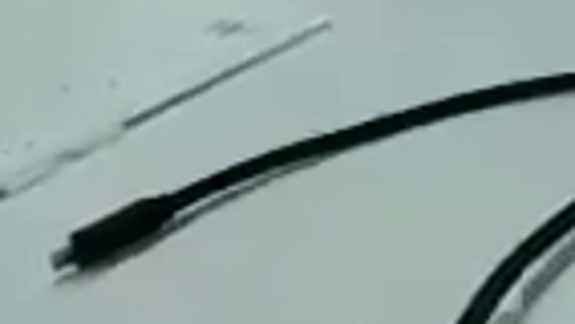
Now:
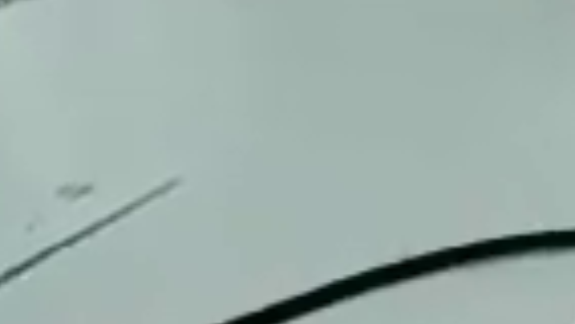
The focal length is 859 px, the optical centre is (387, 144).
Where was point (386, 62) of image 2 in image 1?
out of view
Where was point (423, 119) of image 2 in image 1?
out of view
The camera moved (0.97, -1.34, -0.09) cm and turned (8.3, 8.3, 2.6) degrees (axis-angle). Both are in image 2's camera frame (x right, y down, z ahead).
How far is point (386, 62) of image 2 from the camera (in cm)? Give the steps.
In image 1: out of view, so can't triangulate
Estimated depth ≈ 52.0 cm
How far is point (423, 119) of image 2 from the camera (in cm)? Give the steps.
In image 1: out of view, so can't triangulate
Estimated depth ≈ 42.1 cm
